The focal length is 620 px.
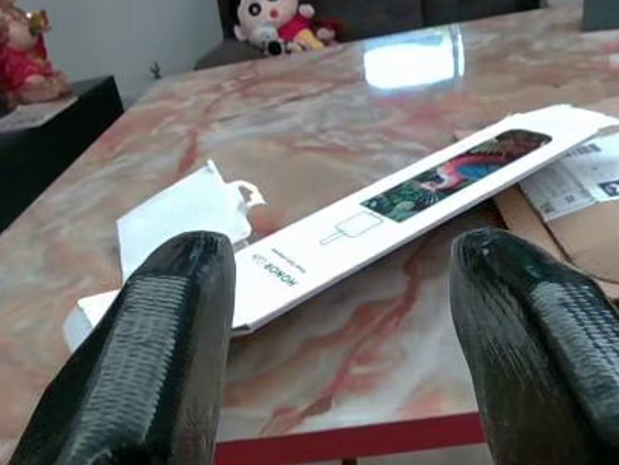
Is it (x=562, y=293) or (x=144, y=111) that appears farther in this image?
(x=144, y=111)

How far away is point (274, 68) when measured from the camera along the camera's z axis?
3.156 feet

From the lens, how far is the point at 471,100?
2.099 ft

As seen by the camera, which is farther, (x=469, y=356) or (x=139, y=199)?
(x=139, y=199)

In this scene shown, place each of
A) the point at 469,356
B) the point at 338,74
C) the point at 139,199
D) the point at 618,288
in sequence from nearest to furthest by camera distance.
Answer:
the point at 469,356
the point at 618,288
the point at 139,199
the point at 338,74

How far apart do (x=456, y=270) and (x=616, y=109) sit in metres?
0.47

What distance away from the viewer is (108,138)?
769 mm

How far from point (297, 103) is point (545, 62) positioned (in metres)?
0.30

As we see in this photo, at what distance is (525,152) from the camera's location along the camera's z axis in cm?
39.1

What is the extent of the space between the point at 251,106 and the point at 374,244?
19.00 inches

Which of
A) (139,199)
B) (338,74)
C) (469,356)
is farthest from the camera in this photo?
(338,74)

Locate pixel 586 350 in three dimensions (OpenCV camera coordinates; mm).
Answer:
(28, 12, 64)

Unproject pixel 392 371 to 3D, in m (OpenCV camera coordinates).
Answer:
(0.040, 0.066, 0.297)

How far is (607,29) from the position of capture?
0.82 meters

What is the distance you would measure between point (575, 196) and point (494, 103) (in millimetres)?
222

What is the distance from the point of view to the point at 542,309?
71 millimetres

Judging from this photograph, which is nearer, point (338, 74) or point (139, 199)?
point (139, 199)

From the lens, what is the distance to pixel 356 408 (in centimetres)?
28.0

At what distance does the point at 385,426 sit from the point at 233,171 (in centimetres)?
35.0

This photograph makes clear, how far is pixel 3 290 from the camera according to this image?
1.449 ft

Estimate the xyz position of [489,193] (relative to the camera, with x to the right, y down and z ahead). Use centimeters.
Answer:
(10.5, -2.3, 35.8)

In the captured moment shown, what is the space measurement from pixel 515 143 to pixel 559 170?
4.4cm

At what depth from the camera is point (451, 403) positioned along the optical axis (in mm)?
272
